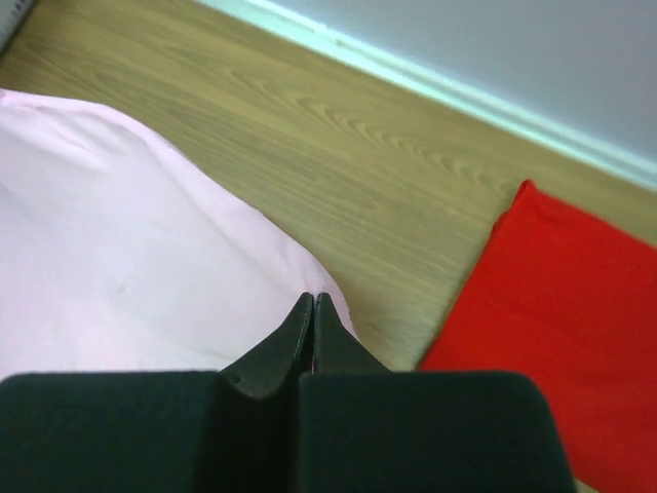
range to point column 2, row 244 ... 0.30m
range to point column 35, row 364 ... 0.29m
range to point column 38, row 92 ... 0.50m
